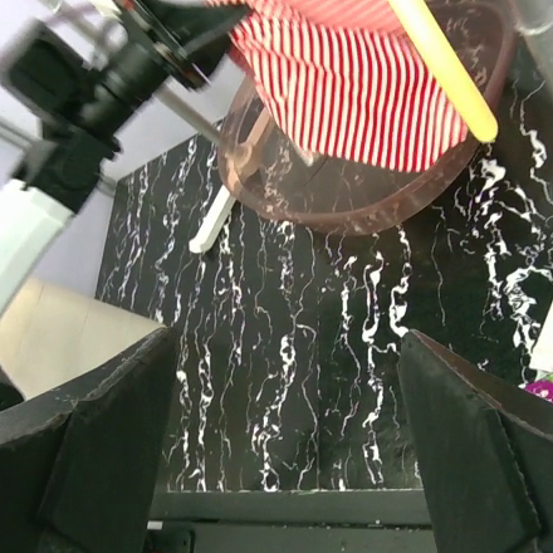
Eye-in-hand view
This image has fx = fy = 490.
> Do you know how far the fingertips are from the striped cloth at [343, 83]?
I estimate 0.394 m.
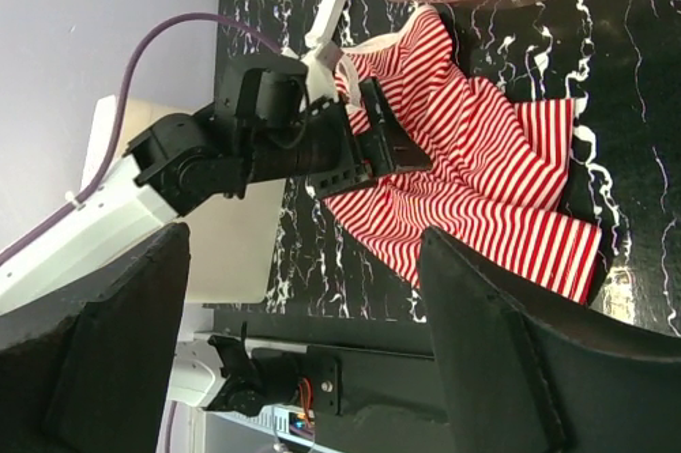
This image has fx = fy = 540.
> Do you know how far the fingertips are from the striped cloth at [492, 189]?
I estimate 0.401 m.
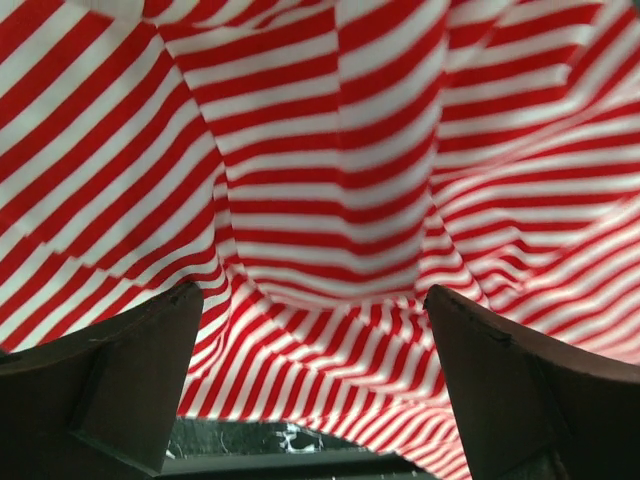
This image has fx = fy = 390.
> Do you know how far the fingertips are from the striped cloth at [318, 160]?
I estimate 0.055 m.
